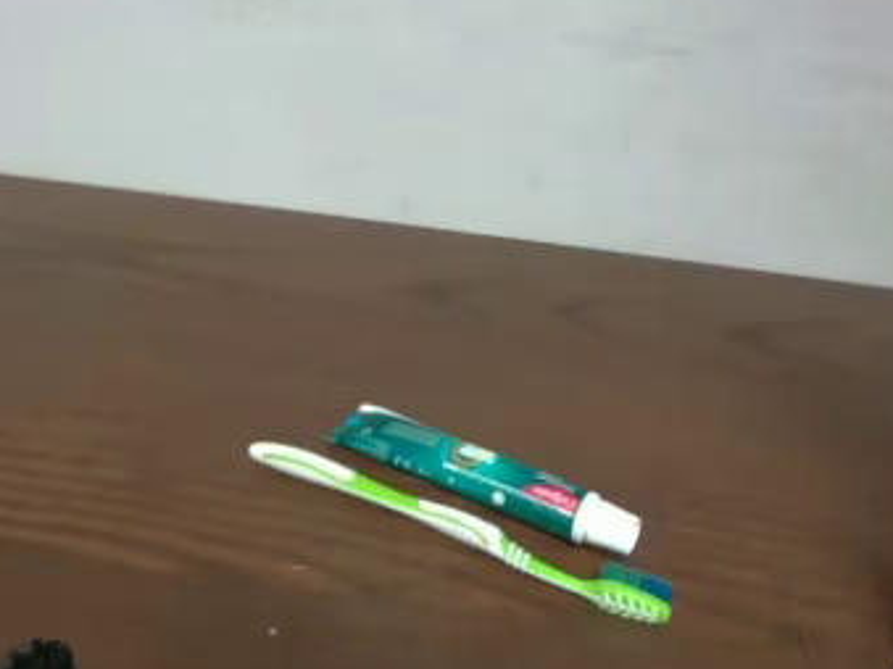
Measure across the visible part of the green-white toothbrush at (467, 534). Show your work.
Physical size ≈ 18.5 cm
Edges: (250, 456), (669, 607)
Apparent size = √((669 − 250)² + (607 − 456)²) = 445 px
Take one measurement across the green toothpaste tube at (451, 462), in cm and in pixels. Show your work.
Physical size ≈ 14.0 cm
Edges: (348, 419), (635, 539)
Apparent size = √((635 − 348)² + (539 − 419)²) = 311 px
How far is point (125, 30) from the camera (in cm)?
56.0
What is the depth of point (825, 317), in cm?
56.8
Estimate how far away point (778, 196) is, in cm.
58.9
